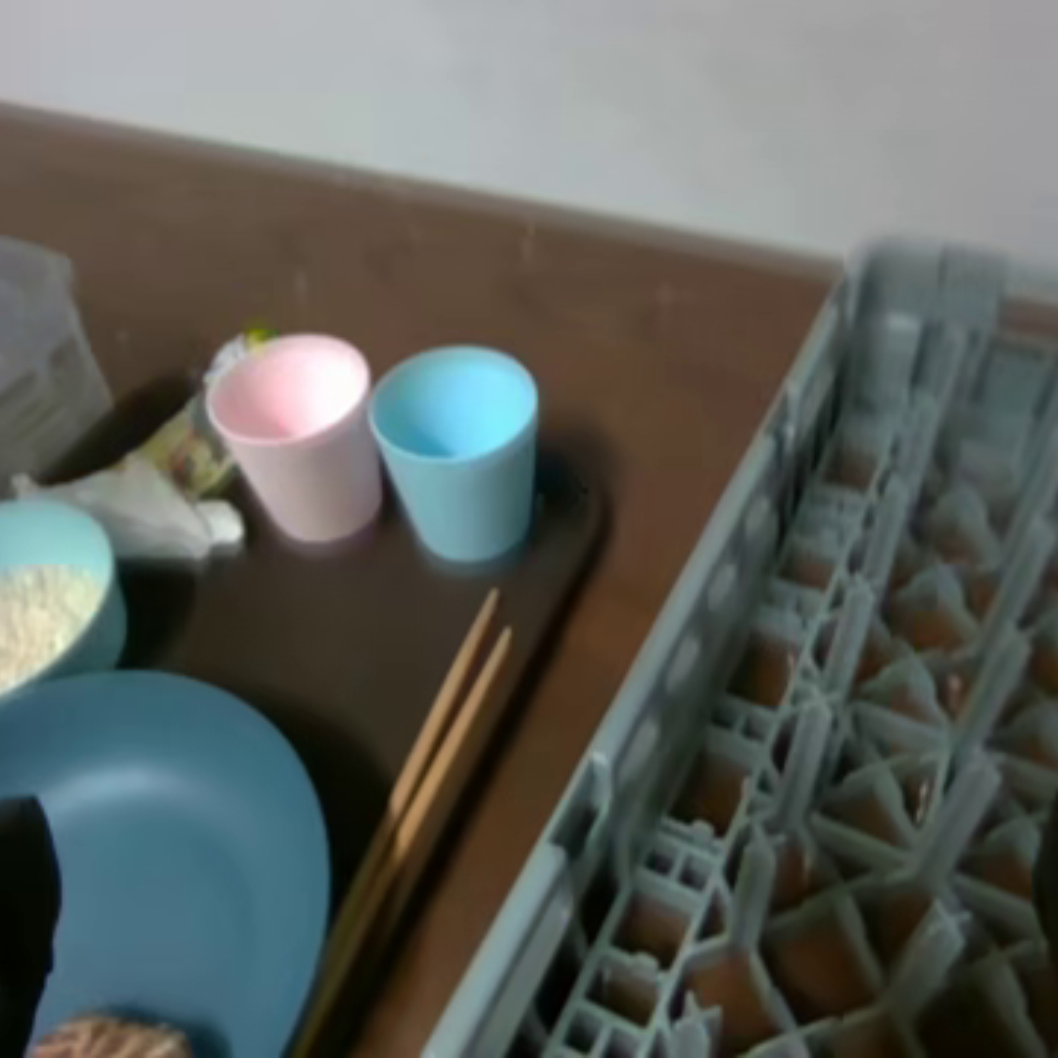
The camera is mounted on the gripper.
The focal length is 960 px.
- If someone at the camera is told to take the leftmost of the two, which do they pick, the pinkish cup at (289, 395) or the light blue cup at (454, 401)?
- The pinkish cup
- In the image, which direction should the pinkish cup at (289, 395) be nudged to increase its distance from the light blue cup at (454, 401), right or left?
- Left
